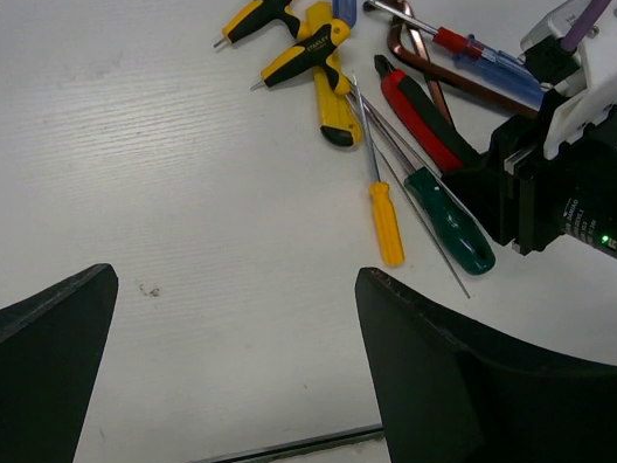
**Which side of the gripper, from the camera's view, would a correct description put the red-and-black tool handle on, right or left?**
right

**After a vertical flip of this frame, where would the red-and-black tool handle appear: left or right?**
right

